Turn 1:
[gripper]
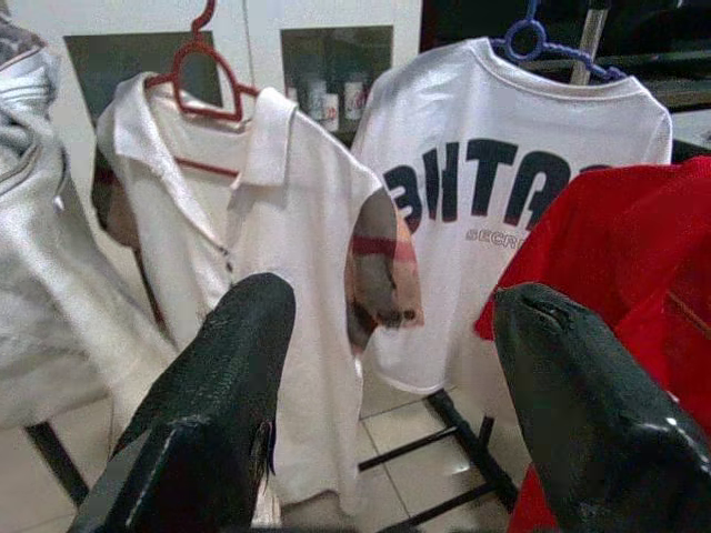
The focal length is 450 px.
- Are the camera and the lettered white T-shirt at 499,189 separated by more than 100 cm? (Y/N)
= N.
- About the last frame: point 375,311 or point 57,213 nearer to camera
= point 57,213
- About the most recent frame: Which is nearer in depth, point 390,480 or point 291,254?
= point 291,254
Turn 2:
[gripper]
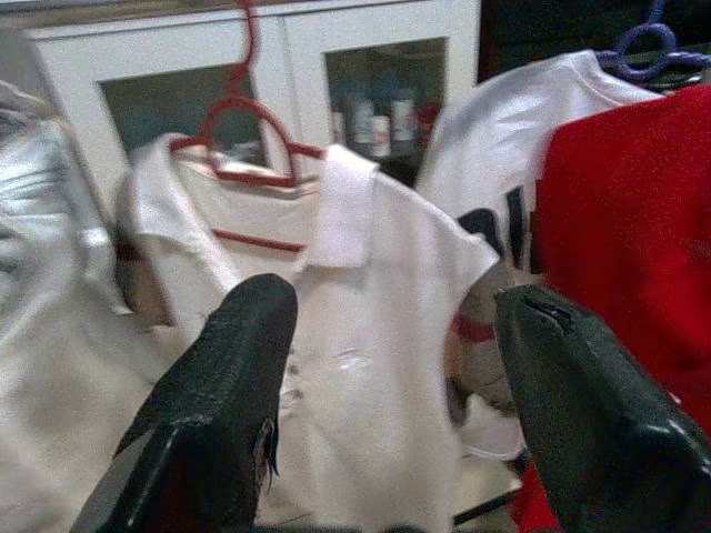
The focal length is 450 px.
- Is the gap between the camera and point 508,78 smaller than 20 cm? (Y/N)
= N.
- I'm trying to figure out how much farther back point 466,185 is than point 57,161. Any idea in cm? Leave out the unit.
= 19.9
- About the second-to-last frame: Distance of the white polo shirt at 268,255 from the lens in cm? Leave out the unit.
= 45.2
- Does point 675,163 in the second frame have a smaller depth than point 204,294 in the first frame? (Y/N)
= Y.
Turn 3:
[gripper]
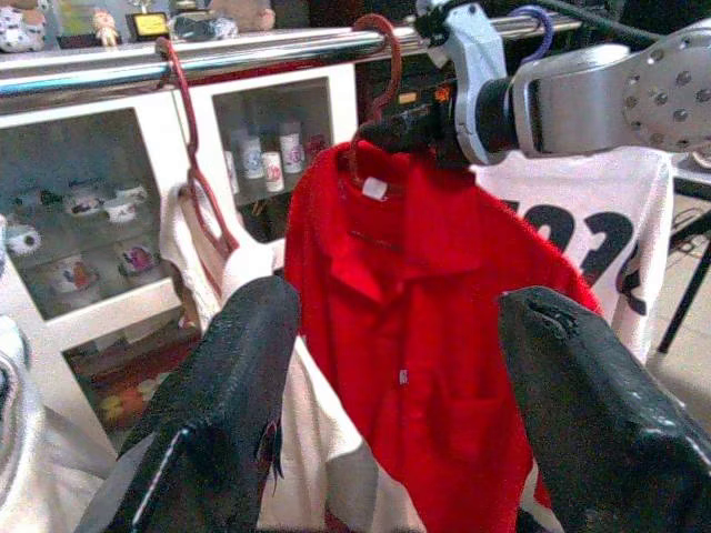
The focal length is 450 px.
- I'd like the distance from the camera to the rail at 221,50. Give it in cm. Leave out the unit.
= 27.9
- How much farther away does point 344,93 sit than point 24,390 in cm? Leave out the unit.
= 71.6
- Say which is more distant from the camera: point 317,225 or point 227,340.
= point 317,225
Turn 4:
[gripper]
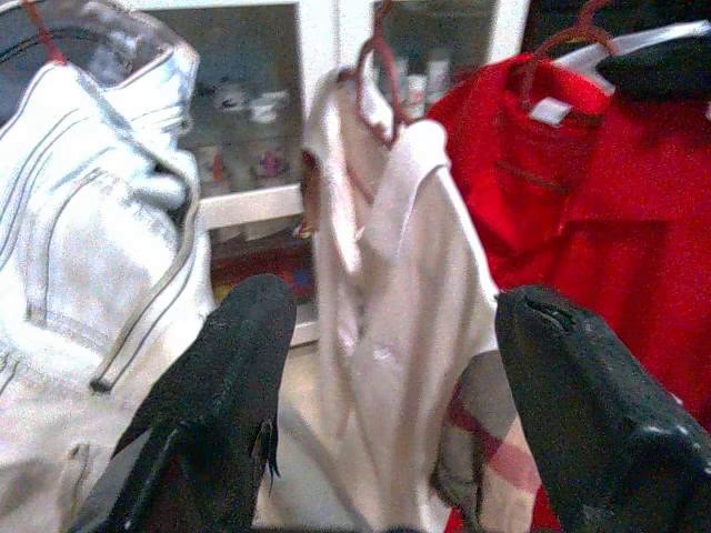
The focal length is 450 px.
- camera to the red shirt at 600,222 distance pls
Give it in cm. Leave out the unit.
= 33.5
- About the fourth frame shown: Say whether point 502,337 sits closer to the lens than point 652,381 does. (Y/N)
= N.
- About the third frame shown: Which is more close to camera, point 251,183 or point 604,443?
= point 604,443
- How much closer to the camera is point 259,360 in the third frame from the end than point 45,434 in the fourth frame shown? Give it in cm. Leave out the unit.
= 14.5
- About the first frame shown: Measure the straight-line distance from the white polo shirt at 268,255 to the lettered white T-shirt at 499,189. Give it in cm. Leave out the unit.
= 31.8
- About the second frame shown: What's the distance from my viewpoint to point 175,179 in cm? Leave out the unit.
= 37.6
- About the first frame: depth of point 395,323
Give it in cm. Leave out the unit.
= 42.5
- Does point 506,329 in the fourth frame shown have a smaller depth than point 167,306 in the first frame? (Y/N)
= Y.
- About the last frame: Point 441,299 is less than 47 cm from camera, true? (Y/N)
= Y.
